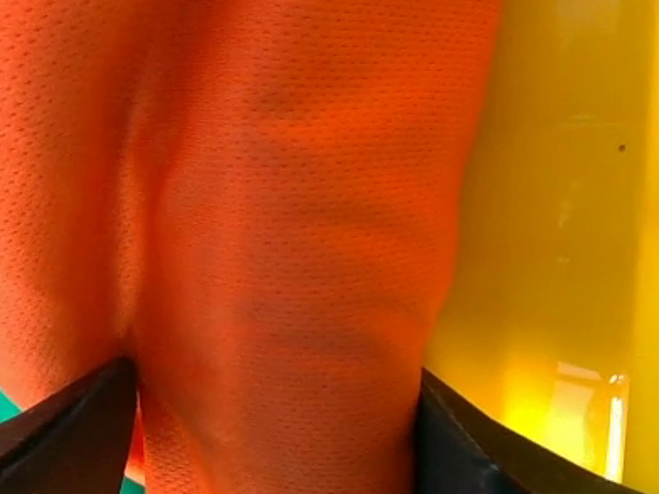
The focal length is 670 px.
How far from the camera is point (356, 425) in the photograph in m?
0.11

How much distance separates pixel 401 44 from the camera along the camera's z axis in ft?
0.32

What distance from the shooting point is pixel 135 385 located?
5.29 inches

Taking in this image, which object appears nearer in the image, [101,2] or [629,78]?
[101,2]

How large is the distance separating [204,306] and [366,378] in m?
0.03

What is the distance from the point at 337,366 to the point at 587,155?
0.196ft

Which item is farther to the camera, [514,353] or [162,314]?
[514,353]

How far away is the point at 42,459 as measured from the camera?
9.2cm

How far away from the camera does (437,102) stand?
0.345ft

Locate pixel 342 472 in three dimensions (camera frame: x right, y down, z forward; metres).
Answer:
(0.002, 0.038, 0.110)

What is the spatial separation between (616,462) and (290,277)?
87 mm

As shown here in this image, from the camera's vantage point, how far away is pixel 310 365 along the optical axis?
10.6cm

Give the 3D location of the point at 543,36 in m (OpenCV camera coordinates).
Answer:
(0.037, -0.036, 0.120)

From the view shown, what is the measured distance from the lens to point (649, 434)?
0.446 feet

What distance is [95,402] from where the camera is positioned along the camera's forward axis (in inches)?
4.60

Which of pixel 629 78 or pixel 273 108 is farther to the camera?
pixel 629 78

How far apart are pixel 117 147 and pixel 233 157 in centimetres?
2.2
